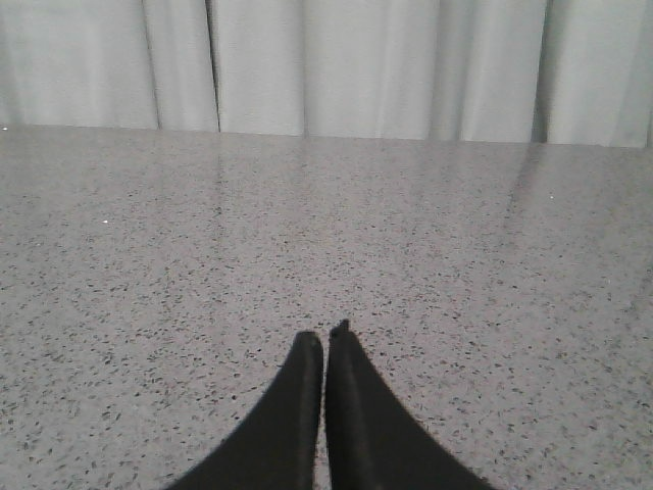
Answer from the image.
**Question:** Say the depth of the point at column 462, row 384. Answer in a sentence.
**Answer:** The z-distance from the camera to the point at column 462, row 384 is 23.4 centimetres.

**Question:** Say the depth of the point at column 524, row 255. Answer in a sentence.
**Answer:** The z-distance from the camera to the point at column 524, row 255 is 35.8 centimetres.

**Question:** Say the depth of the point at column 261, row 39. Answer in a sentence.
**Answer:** The z-distance from the camera to the point at column 261, row 39 is 57.4 centimetres.

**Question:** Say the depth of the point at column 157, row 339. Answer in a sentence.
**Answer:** The z-distance from the camera to the point at column 157, row 339 is 25.4 centimetres.

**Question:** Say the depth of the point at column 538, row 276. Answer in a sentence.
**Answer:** The z-distance from the camera to the point at column 538, row 276 is 33.1 centimetres.

